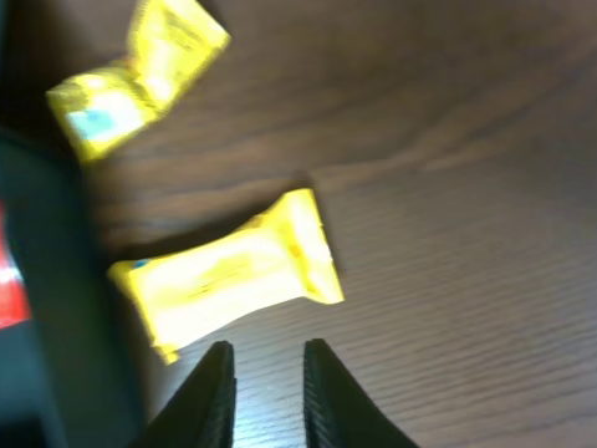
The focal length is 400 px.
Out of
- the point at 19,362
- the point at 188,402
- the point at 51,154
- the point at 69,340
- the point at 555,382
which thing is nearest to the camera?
the point at 188,402

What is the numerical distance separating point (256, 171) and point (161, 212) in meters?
0.063

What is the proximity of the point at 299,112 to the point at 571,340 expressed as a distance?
211 mm

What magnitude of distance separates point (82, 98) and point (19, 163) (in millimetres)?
49

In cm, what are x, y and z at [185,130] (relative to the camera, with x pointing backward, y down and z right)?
(-24.1, -5.7, -6.9)

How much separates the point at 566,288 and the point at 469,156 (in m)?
0.097

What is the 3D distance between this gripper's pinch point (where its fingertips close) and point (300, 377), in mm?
156

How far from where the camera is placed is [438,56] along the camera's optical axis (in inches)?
10.03

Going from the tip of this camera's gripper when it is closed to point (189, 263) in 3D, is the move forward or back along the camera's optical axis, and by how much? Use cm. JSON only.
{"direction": "forward", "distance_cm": 11.8}

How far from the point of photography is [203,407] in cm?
6.2

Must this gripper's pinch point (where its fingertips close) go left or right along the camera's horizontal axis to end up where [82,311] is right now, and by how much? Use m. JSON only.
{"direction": "left", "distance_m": 0.101}

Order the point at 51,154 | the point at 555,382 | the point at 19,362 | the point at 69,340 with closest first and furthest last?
the point at 69,340
the point at 51,154
the point at 19,362
the point at 555,382

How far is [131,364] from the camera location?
0.232 metres

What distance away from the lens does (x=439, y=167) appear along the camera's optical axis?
25.1 cm

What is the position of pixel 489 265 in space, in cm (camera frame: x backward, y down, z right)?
(-25.1, 2.5, 11.3)

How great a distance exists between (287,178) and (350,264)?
0.063 meters

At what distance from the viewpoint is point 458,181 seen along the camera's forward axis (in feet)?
0.826

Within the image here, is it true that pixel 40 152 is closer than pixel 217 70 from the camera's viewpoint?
Yes

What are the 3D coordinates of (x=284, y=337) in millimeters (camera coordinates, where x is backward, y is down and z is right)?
(-240, 67, -9)

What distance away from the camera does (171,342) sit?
216 millimetres

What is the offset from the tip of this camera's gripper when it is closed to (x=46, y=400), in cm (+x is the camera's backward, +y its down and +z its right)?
(-5.9, 3.7, -9.3)

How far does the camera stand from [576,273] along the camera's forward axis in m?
0.254

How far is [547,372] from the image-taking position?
25.0 centimetres

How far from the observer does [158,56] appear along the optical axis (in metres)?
0.214

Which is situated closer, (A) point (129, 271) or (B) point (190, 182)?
(A) point (129, 271)

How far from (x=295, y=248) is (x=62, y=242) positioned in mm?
119

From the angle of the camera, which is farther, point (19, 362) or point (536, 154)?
point (536, 154)
